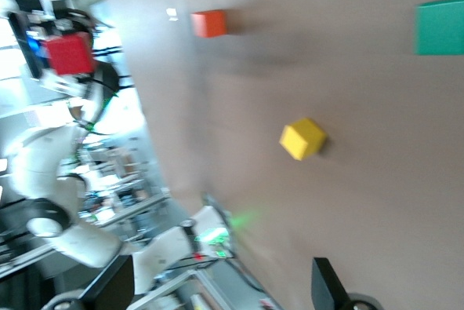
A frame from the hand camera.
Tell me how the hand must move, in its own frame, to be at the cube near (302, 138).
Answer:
It's 11.0 cm right, 4.4 cm up and 35.7 cm forward in the gripper's frame.
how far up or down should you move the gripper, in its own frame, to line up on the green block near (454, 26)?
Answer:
Move the gripper 16.0 cm up.
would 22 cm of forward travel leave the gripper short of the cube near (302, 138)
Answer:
yes
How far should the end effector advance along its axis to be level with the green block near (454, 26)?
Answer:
The green block near (454, 26): 12.1 cm.
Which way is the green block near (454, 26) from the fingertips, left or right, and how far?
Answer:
Estimate: 19.7 cm right.
